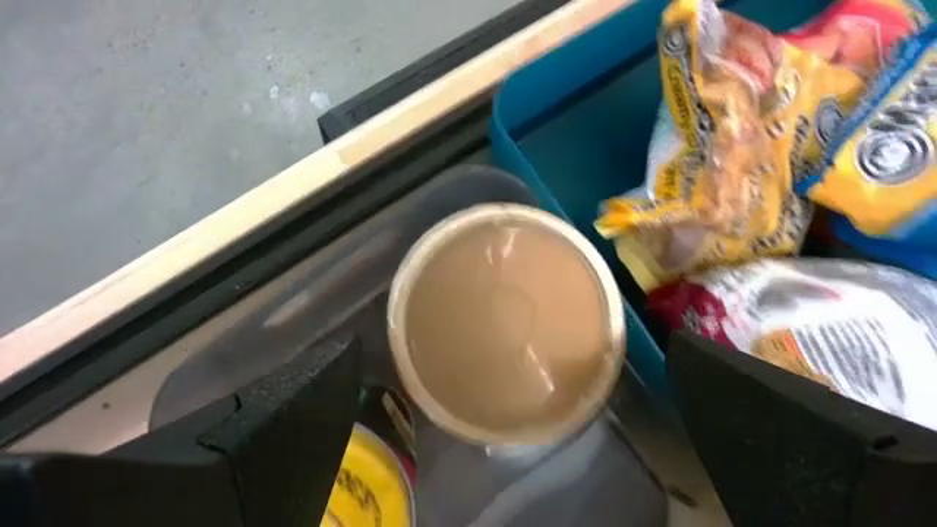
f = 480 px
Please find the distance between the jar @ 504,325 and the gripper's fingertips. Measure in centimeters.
0.8 centimeters.
